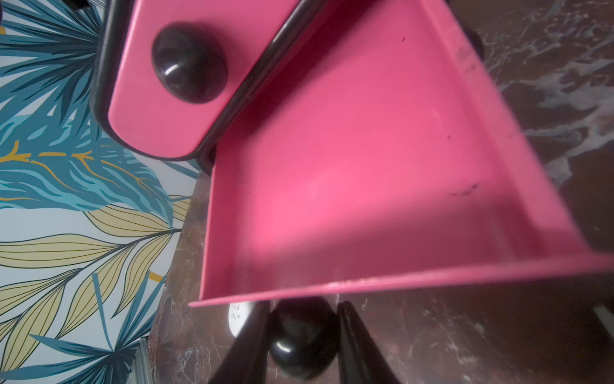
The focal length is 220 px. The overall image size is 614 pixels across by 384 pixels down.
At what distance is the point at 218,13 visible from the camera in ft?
0.31

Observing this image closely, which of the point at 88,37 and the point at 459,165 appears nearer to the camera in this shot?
the point at 459,165

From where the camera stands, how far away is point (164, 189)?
599mm

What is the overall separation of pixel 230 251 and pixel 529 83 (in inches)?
8.68

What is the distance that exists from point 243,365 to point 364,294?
0.416ft

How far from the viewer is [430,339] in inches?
5.19

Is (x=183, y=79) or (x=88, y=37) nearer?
(x=183, y=79)

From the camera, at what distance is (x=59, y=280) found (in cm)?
47.2

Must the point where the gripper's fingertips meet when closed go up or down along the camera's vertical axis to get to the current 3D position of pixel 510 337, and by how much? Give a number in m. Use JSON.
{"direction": "down", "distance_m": 0.019}

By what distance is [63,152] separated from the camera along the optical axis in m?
0.47

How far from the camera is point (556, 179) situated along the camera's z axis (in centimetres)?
11.1

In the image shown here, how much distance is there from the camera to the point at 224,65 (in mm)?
98

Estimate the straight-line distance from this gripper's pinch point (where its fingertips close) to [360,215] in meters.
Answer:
0.05

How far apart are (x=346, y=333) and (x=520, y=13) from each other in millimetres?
214

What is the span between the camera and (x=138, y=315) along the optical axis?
56.7 cm

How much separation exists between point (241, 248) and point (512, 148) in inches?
6.32

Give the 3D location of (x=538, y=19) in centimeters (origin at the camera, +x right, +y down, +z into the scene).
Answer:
(14.9, -9.9, 13.6)

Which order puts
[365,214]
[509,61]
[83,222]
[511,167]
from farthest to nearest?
[83,222] > [509,61] > [365,214] > [511,167]

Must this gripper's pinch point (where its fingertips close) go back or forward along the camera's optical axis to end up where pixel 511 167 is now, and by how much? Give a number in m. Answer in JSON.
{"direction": "back", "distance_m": 0.027}

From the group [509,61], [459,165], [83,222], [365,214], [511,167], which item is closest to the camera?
[511,167]

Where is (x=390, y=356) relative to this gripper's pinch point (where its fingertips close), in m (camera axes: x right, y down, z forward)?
(0.059, 0.054, 0.050)

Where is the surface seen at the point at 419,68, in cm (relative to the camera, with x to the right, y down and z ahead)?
(5.5, -5.2, 10.0)

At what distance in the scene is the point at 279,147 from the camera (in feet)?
0.53

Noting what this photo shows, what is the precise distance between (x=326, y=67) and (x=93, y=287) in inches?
27.23

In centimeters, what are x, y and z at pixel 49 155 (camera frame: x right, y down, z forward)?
(-53.8, -6.6, 46.0)

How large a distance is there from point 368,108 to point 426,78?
2.8cm

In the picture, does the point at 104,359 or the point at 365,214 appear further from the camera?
the point at 104,359
